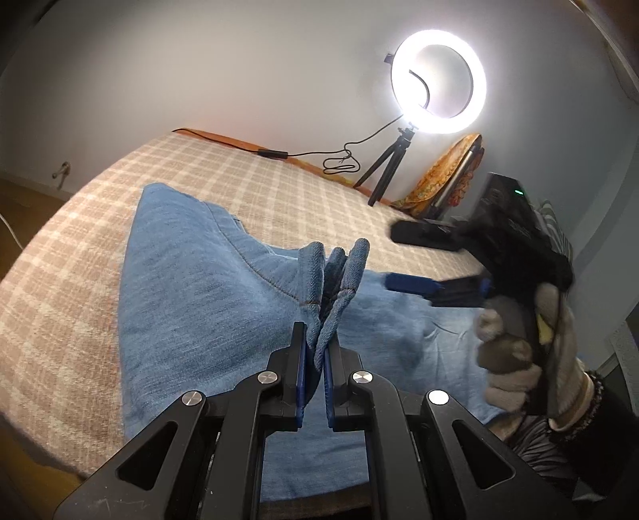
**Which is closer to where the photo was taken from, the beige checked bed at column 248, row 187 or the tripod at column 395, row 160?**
the beige checked bed

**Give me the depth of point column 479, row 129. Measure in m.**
around 0.56 metres

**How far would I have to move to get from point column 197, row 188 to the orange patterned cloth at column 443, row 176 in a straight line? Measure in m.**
around 0.66 metres

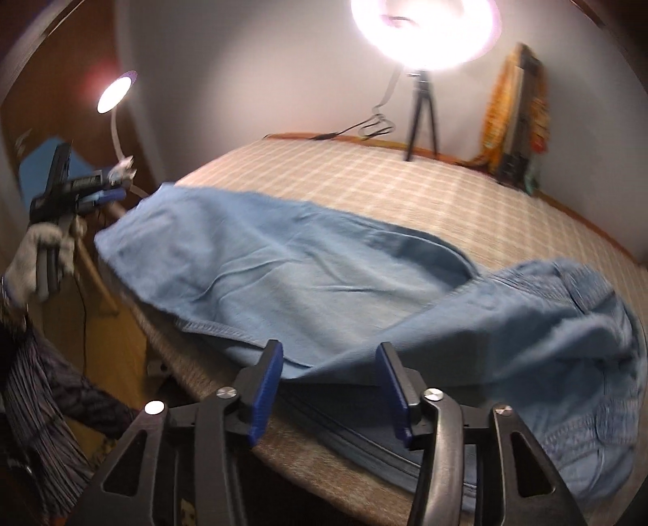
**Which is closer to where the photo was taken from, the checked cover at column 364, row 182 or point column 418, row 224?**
point column 418, row 224

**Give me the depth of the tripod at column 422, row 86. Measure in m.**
around 0.37 metres

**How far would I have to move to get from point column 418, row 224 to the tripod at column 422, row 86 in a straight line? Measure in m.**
around 0.34 metres

